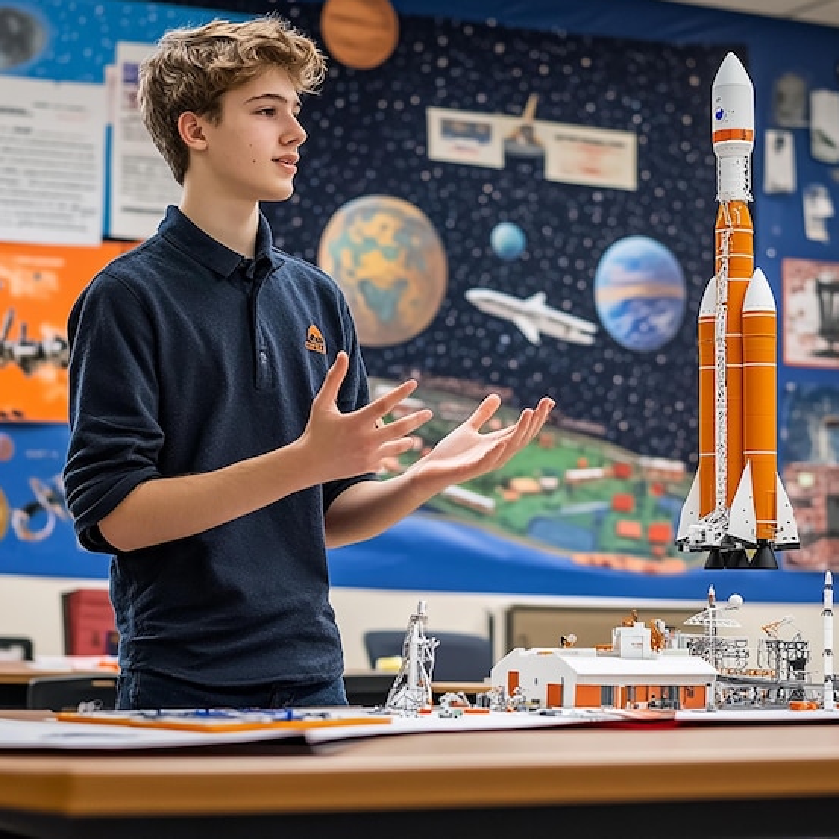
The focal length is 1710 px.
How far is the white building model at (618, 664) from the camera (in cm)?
220.1
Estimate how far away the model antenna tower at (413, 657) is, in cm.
209.6
